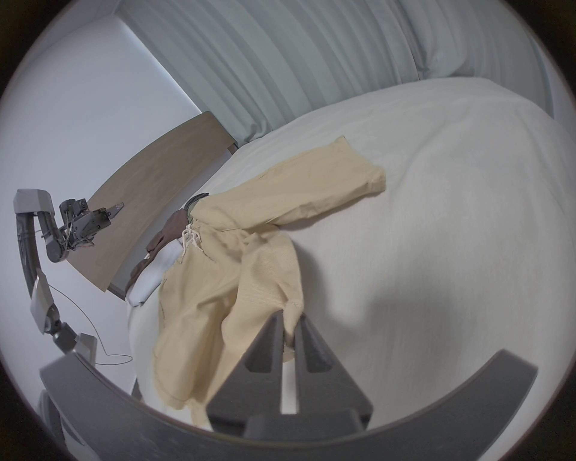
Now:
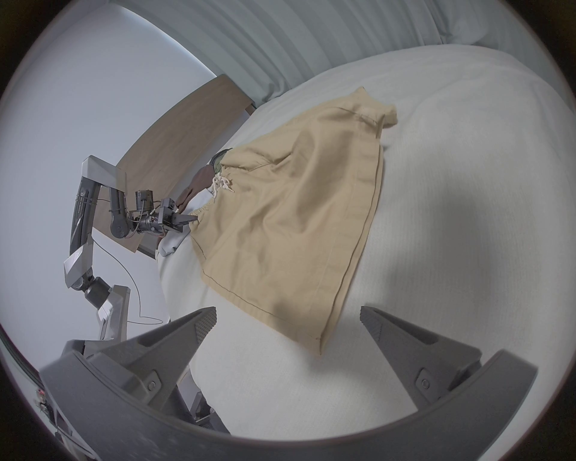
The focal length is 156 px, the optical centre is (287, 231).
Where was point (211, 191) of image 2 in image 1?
[181, 243]
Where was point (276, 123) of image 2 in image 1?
[253, 171]
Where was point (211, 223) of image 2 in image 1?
[176, 289]
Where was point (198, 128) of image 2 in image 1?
[178, 166]
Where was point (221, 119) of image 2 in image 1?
[203, 157]
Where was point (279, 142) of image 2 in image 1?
[248, 208]
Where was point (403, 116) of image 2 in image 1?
[393, 181]
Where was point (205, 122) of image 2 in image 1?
[186, 160]
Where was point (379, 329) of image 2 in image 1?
on the gripper
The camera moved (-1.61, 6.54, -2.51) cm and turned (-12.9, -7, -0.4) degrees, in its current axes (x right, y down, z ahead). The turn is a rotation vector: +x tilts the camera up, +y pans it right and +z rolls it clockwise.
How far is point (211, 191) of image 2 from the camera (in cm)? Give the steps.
In image 1: (181, 243)
Lens distortion: too large to triangulate
Depth by eye: about 48.6 cm
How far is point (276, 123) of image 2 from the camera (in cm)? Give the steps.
In image 1: (253, 171)
Lens distortion: too large to triangulate
Depth by eye: about 48.9 cm
